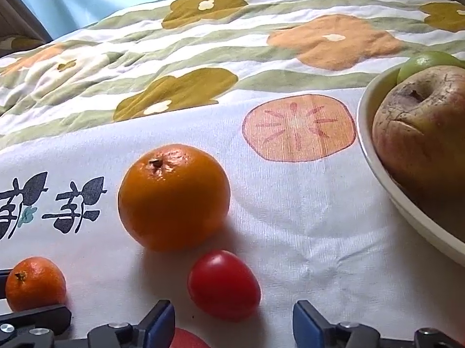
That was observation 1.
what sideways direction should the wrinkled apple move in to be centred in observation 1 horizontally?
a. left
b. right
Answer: a
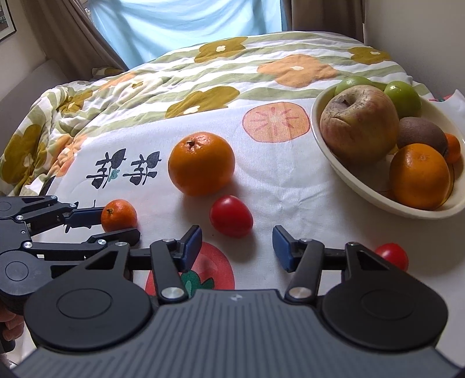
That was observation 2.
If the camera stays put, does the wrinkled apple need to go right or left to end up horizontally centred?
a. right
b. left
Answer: b
